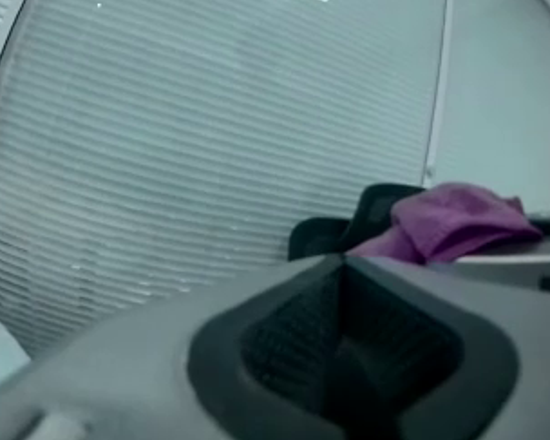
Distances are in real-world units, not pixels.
Give me the direct distance from the point at (353, 332) to the point at (149, 33). Round it.
Answer:
About 64 cm
Could you estimate how far the point at (125, 13) is from the camera? Round it.
Answer:
About 45 cm
Say which is nearer to the lens: the point at (474, 167) or the point at (453, 234).
Answer:
The point at (453, 234)
Which of these two is further from the camera: the point at (174, 96), the point at (353, 332)?
Answer:
The point at (174, 96)
the depth at the point at (518, 232)? Round it.
Answer:
About 11 cm
distance from camera to the point at (149, 33)? Round it.
Answer:
About 48 cm
